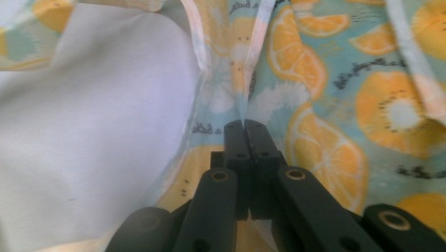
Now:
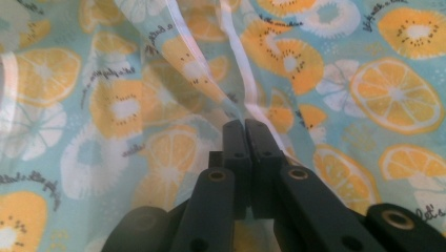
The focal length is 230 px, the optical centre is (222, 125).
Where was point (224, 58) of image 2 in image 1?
[374, 23]
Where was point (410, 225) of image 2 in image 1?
on the gripper
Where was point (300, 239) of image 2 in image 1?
on the gripper
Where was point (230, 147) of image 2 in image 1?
on the gripper
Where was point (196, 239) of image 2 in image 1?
on the gripper
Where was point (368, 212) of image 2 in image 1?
on the gripper
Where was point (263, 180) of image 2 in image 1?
on the gripper
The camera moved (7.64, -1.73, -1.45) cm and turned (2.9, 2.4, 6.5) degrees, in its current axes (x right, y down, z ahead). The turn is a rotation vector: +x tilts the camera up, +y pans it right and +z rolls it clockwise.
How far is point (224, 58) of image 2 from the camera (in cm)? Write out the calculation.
In image 1: (374, 23)
Lens distortion: small
Without the rotation = (374, 23) rotated by (-2.9, -2.4, -6.5) degrees = (346, 24)
Shift in x = 346 − 224 = 122 px
Pixels from centre = 346 − 222 = 124 px
Depth = (focal length × move right − pixels from centre × move ahead) ÷ shift = (230 × 7.64 − 124 × (-1.45)) ÷ 122 = (1757.2 − (-179.8)) ÷ 122 = 1937 ÷ 122 = 15.9 cm
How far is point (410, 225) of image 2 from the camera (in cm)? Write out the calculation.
In image 1: it moves with the camera, so can't triangulate
Depth by eye ≈ 5.3 cm
